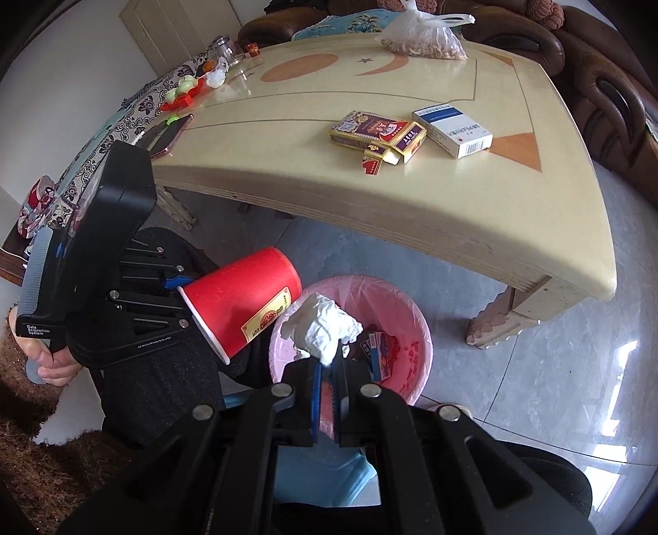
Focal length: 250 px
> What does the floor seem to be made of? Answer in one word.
Tile
> What is the depth value of the phone at (169, 136)? Tell me briefly.
Somewhere near 44.9cm.
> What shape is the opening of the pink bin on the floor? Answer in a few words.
Round
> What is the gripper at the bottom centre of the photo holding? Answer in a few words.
A crumpled white tissue
> Report the depth value at the cream table at (411, 198). Tell me briefly.
Estimated at 22.6cm.
